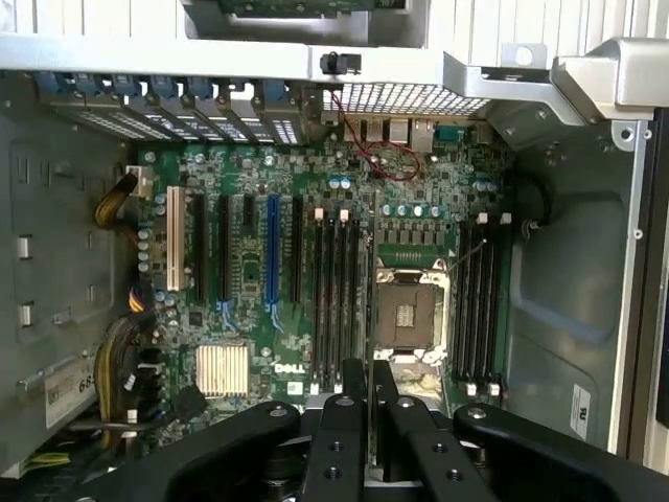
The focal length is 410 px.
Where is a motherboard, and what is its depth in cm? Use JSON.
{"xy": [266, 241], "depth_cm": 35.4}
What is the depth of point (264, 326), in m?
0.361
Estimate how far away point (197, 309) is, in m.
0.358
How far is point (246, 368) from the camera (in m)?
0.359
